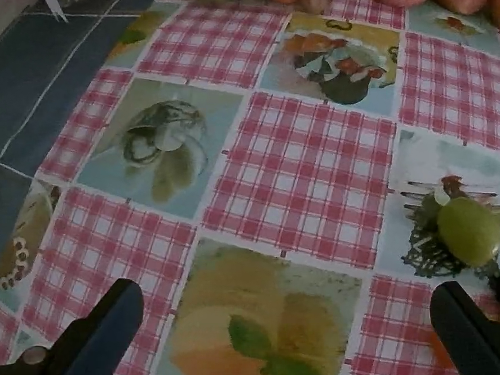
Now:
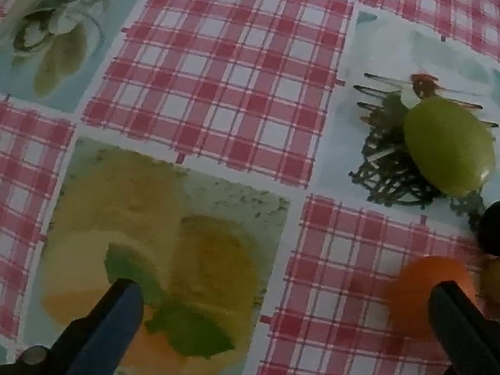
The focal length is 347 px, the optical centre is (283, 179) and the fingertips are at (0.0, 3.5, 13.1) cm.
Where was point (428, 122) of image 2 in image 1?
[454, 215]
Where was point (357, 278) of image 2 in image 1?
[410, 330]
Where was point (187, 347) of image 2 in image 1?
out of view
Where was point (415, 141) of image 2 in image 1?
[445, 230]
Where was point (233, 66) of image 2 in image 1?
[314, 184]
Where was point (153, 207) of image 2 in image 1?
[263, 289]
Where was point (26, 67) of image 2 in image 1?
[140, 176]
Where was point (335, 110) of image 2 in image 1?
[389, 212]
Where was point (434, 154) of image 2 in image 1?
[459, 238]
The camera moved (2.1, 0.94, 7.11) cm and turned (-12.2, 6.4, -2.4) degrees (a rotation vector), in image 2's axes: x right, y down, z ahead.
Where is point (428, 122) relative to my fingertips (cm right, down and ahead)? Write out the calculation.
Match in image 1: (454, 215)
Lens distortion: too large to triangulate
Estimated depth ~ 14.4 cm
Right of the camera ~ 6.5 cm
Down from the camera ~ -2.6 cm
From the fingertips = (right, down, depth) - fingertips = (6.5, -2.6, 14.4) - (0.0, 3.5, 13.1) = (6.5, -6.1, 1.3) cm
Between the fingers? no
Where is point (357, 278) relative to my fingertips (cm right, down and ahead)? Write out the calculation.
Match in image 1: (410, 330)
Lens distortion: too large to triangulate
Estimated depth ~ 15.3 cm
Right of the camera ~ 3.4 cm
Down from the camera ~ 4.6 cm
From the fingertips = (right, down, depth) - fingertips = (3.4, 4.6, 15.3) - (0.0, 3.5, 13.1) = (3.4, 1.1, 2.2) cm
Between the fingers? no
